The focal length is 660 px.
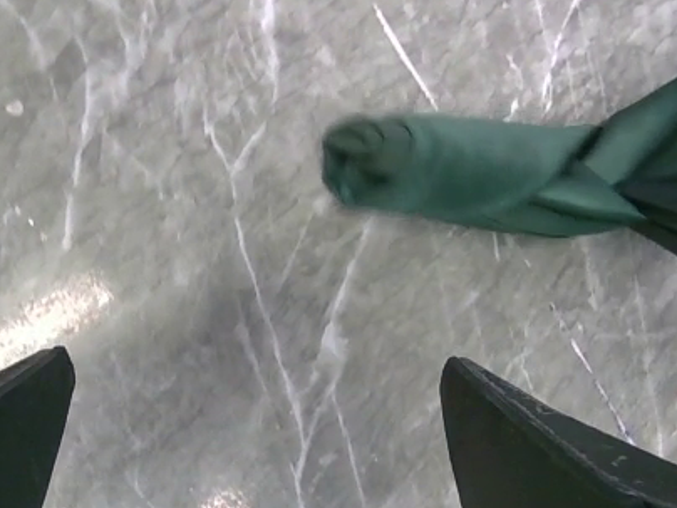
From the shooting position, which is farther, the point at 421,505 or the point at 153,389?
the point at 421,505

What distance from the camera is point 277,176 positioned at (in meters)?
0.317

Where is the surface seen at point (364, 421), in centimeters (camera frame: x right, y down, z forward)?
(1.2, 8.1, 31.7)

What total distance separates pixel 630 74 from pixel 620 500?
1.197ft

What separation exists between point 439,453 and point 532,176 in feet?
0.461

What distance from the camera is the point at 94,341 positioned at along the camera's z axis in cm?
28.3

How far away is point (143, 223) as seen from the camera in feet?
0.968

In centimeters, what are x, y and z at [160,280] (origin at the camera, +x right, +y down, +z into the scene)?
(-8.2, 1.2, 29.4)

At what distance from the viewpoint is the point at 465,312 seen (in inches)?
13.40

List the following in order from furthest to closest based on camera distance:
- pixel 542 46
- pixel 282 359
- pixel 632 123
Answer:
pixel 542 46, pixel 632 123, pixel 282 359

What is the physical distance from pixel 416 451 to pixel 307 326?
83 mm

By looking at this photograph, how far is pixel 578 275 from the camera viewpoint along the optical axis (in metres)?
0.363

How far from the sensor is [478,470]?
124 millimetres

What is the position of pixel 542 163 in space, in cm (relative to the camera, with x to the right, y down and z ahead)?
(9.3, -4.1, 31.2)

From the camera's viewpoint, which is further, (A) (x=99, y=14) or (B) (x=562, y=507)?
(A) (x=99, y=14)

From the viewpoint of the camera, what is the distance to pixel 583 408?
0.356m

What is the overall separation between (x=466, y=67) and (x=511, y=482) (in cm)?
28.7

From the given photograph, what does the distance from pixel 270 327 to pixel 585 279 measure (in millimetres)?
175

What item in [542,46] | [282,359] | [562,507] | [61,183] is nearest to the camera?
[562,507]

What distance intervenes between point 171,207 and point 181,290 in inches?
1.54

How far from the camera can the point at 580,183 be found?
12.50 inches

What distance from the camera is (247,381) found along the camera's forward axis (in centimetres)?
30.2

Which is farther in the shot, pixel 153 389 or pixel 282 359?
pixel 282 359
